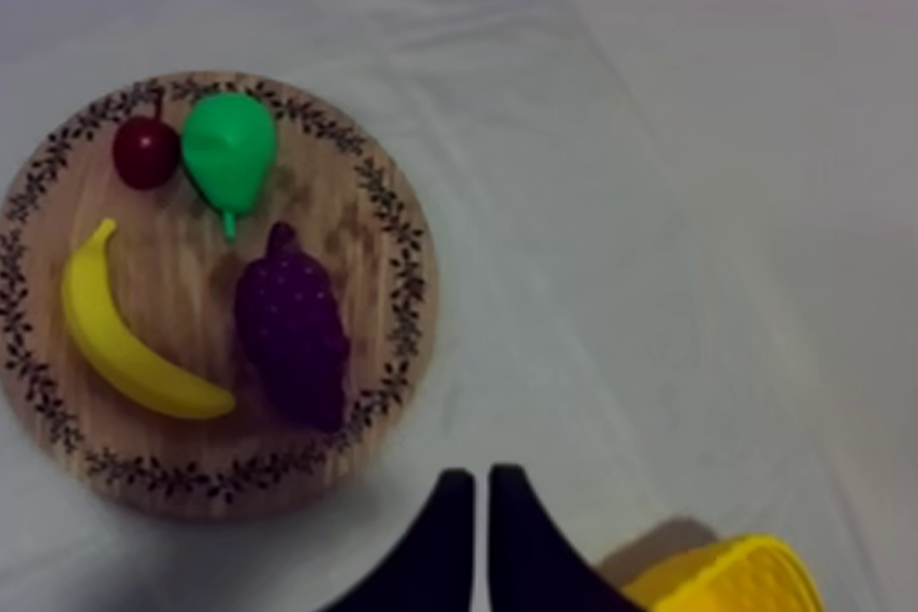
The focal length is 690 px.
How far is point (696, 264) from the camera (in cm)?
58.2
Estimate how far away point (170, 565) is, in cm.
35.3
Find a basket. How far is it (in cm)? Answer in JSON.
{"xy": [745, 607], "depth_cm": 48.2}
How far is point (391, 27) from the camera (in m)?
0.514
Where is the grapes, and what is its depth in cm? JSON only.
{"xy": [294, 331], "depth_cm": 37.9}
